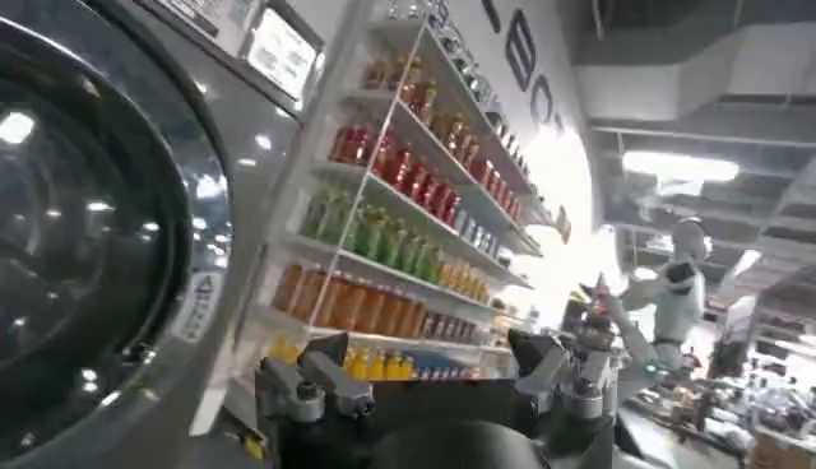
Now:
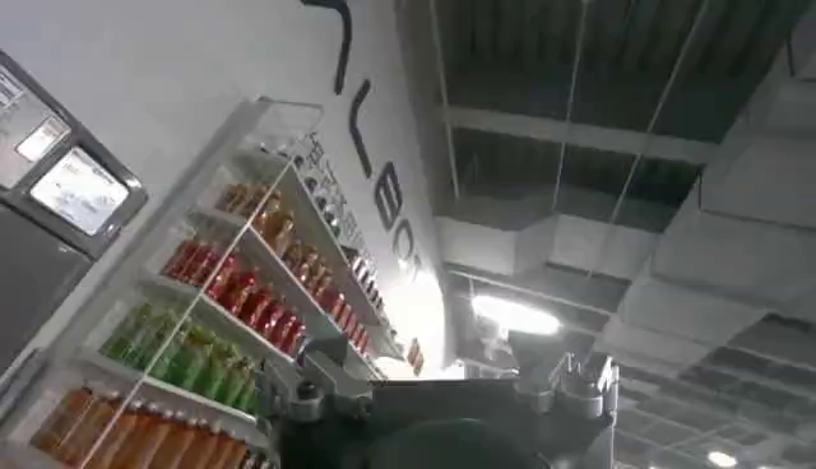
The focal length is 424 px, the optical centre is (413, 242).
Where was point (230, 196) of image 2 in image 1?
[371, 75]
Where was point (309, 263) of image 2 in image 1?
[455, 132]
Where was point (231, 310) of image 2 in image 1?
[395, 186]
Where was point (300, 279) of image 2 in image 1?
[449, 150]
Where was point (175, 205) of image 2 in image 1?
[326, 94]
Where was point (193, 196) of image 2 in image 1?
[339, 80]
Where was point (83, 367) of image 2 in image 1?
[291, 247]
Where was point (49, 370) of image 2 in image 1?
[269, 250]
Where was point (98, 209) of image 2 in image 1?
[296, 72]
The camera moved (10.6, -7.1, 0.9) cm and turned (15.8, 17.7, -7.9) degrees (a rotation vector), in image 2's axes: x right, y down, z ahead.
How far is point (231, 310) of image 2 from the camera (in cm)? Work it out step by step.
Match in image 1: (395, 186)
Lens distortion: small
Without the rotation = (395, 186) rotated by (-15.8, -17.7, 7.9) degrees = (257, 293)
Disparity in x = 257 - 231 = 26 px
Pixels from centre = 257 - 413 = -156 px
Depth = (focal length · move right - pixels from centre · move ahead) / disparity = (424 · 10.6 - (-156) · 0.9) / 26 = (4494.4 - (-140.4)) / 26 = 4634.8 / 26 = 178.3 cm
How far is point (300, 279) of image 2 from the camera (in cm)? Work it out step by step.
Match in image 1: (449, 150)
Lens distortion: small
Without the rotation = (449, 150) rotated by (-15.8, -17.7, 7.9) degrees = (321, 265)
Disparity in x = 321 - 300 = 21 px
Pixels from centre = 321 - 413 = -92 px
Depth = (focal length · move right - pixels from centre · move ahead) / disparity = (424 · 10.6 - (-92) · 0.9) / 21 = (4494.4 - (-82.8)) / 21 = 4577.2 / 21 = 218.0 cm
